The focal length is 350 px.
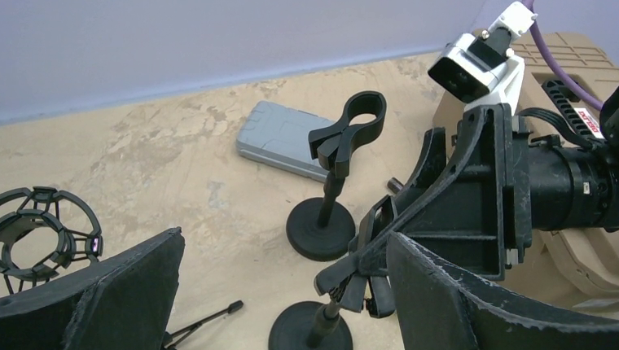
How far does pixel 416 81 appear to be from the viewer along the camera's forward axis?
2.746 ft

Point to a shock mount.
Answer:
(27, 238)

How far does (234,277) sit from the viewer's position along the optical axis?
49.6 cm

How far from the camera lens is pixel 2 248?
0.270 metres

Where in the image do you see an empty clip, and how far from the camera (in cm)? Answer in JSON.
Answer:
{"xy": [352, 133], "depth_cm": 36.6}

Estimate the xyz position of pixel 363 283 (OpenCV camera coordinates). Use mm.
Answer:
(33, 66, 213)

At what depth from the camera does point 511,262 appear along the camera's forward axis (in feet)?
0.648

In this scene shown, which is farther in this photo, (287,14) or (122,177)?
(287,14)

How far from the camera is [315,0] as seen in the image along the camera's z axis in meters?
0.714

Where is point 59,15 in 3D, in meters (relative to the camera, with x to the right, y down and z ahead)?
(-0.404, -0.257, 0.555)

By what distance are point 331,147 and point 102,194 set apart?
40.7 centimetres

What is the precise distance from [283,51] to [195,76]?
0.200 meters

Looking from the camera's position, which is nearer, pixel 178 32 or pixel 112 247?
pixel 112 247

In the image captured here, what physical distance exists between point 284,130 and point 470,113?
0.438m

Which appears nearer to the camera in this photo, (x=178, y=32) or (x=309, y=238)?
(x=309, y=238)

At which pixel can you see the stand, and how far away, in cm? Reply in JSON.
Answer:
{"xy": [309, 339], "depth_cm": 42.8}

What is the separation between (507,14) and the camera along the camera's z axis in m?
0.220

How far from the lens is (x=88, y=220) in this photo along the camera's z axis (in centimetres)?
52.0

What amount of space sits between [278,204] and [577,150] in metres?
0.423

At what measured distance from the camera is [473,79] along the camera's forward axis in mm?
238
